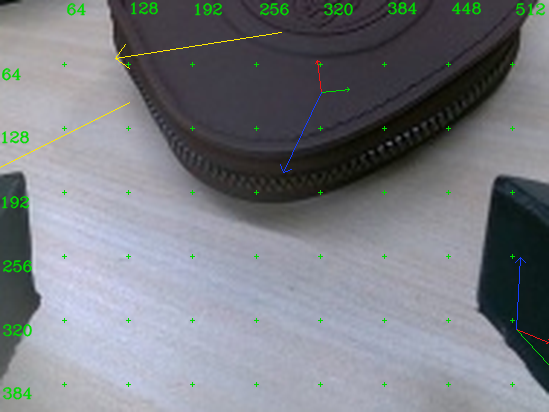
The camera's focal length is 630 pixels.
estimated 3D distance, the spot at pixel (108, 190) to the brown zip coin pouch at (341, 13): 7.9 cm
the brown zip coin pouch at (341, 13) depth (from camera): 16.1 cm
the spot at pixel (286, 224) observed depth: 16.4 cm
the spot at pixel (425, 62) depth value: 15.2 cm
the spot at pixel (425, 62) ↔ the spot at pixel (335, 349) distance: 7.0 cm
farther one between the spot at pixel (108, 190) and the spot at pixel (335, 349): The spot at pixel (108, 190)
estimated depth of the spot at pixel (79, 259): 16.4 cm
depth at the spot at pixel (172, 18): 16.6 cm
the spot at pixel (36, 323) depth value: 15.7 cm
